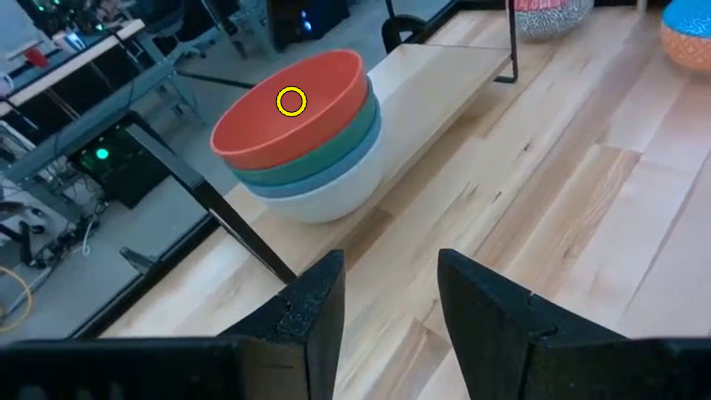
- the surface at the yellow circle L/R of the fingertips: left
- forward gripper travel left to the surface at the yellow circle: 32.6 centimeters
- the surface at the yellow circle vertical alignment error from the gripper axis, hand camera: 2.6 centimeters up
